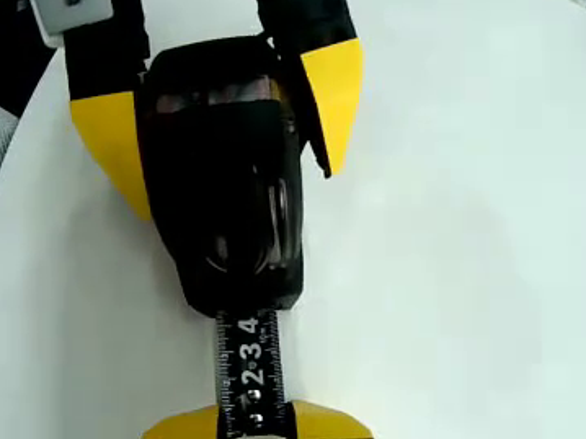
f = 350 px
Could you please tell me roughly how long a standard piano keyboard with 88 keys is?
About 1.2 metres

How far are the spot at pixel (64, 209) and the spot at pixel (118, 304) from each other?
The distance is about 71 mm.

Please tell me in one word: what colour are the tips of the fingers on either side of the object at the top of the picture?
Yellow

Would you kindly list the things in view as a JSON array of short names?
["tape measure", "black and yellow gripper fingers", "yellow and black piece at the bottom edge", "pale surface"]

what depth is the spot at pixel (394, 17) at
Approximately 250 mm.

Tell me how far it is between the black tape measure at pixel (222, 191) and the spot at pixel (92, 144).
Approximately 47 mm.

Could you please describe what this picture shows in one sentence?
A gripper with black and yellow fingers holds a black tape measure whose black blade with white markings is pulled out over a plain pale surface, with more yellow at the bottom edge.

